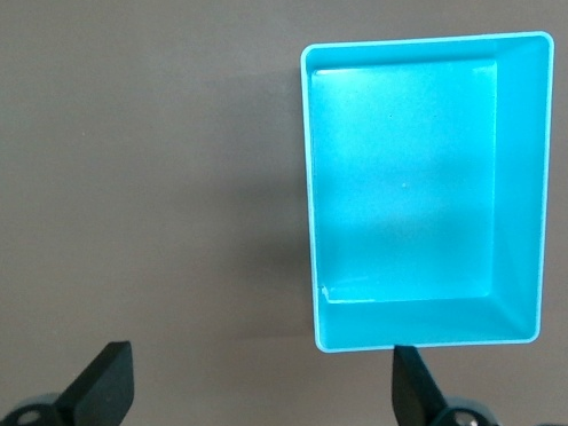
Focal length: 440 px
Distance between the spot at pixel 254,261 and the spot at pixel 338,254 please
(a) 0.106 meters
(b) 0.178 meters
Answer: (a) 0.106 meters
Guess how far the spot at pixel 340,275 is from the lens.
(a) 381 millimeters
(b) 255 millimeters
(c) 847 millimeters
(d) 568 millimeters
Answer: (d) 568 millimeters
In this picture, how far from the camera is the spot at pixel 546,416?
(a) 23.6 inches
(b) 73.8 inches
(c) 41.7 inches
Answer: (a) 23.6 inches
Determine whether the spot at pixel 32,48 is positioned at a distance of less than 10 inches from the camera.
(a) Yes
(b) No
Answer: (b) No
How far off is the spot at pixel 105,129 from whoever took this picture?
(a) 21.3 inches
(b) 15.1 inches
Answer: (a) 21.3 inches
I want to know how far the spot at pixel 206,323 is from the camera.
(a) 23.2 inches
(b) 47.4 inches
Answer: (a) 23.2 inches
